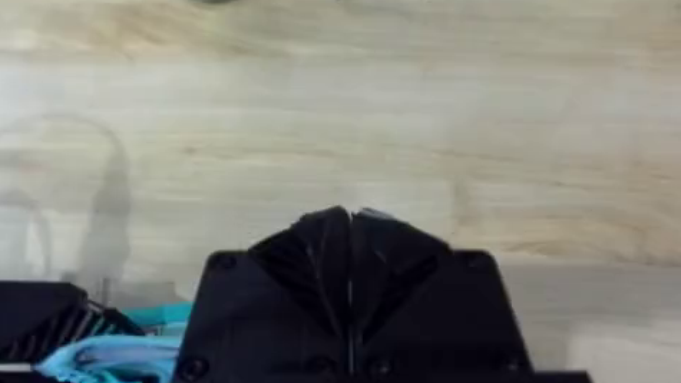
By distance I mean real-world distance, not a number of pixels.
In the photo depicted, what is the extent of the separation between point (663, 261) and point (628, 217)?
0.033 meters

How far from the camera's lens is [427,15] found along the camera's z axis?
390 millimetres

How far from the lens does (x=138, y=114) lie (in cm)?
42.0

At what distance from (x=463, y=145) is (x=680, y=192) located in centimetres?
13.7

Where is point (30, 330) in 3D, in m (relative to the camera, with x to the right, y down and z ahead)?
(-0.161, 0.072, 0.275)

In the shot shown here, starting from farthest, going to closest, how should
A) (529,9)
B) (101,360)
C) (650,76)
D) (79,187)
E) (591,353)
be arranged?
(79,187) > (529,9) > (650,76) > (591,353) > (101,360)

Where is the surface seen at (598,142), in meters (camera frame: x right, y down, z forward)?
(0.170, -0.032, 0.343)

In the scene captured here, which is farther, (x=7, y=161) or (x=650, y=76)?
(x=7, y=161)

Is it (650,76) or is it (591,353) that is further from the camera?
(650,76)

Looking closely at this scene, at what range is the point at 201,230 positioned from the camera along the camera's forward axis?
38.5 centimetres

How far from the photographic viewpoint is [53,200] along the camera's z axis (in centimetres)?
41.7

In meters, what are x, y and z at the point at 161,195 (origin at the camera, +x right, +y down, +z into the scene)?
(-0.136, 0.003, 0.399)

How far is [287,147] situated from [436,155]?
4.29 inches

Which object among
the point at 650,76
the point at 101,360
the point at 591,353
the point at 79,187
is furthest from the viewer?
the point at 79,187

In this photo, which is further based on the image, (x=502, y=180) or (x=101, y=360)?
(x=502, y=180)

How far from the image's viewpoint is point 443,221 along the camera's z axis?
13.83 inches

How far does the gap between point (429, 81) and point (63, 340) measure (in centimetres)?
28.2

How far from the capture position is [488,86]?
0.367 metres

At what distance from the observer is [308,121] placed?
38.9cm

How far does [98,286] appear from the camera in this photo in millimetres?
391

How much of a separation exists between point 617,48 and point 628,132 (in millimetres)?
61

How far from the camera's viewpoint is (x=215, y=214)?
1.266 ft

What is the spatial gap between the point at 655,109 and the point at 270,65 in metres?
0.273
